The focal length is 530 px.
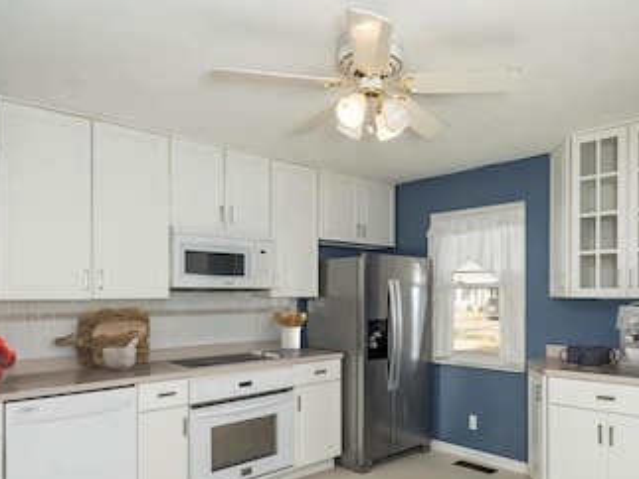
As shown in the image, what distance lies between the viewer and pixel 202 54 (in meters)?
2.62

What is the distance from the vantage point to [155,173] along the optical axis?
12.4ft

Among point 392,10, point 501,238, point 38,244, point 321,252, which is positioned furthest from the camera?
point 321,252

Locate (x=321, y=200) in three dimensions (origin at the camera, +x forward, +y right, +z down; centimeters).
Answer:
(457, 6, -30)

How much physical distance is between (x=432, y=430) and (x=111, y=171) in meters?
3.17

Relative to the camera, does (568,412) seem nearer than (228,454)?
Yes

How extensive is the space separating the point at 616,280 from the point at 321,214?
2416 mm

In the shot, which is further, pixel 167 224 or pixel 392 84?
pixel 167 224

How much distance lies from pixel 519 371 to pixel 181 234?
8.82ft

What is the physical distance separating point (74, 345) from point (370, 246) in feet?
8.22

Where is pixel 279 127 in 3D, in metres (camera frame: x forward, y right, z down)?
(3.59, -0.21, -0.69)

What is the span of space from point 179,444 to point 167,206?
1.54m

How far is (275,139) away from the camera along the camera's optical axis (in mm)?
3856

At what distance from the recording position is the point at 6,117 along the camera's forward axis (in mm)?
3319

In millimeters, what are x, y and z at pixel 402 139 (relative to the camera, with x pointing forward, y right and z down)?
(3658, 594, -663)

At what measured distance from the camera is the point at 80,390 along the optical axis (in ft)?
9.85

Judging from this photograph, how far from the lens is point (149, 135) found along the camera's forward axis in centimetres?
377

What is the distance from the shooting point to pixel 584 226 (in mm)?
3250

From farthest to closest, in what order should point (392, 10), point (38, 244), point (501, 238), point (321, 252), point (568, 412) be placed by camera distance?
point (321, 252) > point (501, 238) > point (38, 244) > point (568, 412) > point (392, 10)

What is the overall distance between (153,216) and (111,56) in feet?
4.04

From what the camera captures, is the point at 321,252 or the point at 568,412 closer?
the point at 568,412

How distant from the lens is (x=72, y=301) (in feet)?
12.2

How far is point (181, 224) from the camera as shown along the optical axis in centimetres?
385
